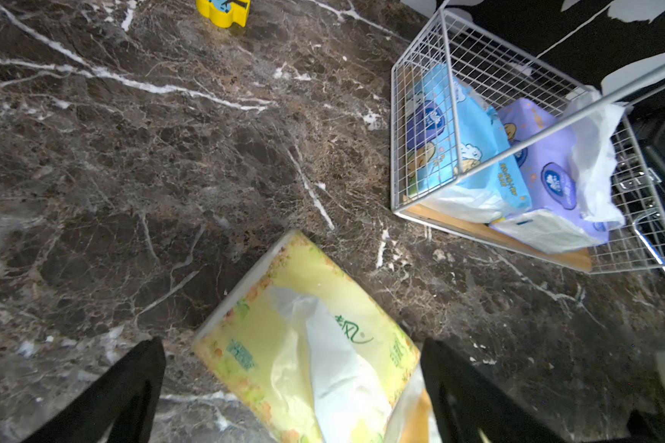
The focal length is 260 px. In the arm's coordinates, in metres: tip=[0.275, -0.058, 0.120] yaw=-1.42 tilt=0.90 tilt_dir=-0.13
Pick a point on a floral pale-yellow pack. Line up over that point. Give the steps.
Floral pale-yellow pack: pixel (306, 333)
Where the gripper would land: (265, 341)
Gap right in the picture ≈ 0.022 m
Gap up in the picture ≈ 0.003 m
Picture right, in the arm's axes = (cos(yaw), sin(yaw)) = (cos(-1.42), sin(-1.42)) = (0.150, -0.989)
Picture up, in the arm's axes = (-sin(yaw), cos(yaw)) = (0.989, 0.150)
Move = gap right × picture right + gap up × picture up = 0.022 × (0.150, -0.989) + 0.003 × (0.989, 0.150) = (0.006, -0.021) m
Goal = tip + move = (0.275, -0.058) + (0.006, -0.021) = (0.281, -0.079) m
Distance to move = √(0.006² + (-0.021)²) = 0.022 m
Lined up to begin with (within 0.02 m)? 0.022 ≥ 0.02, so no
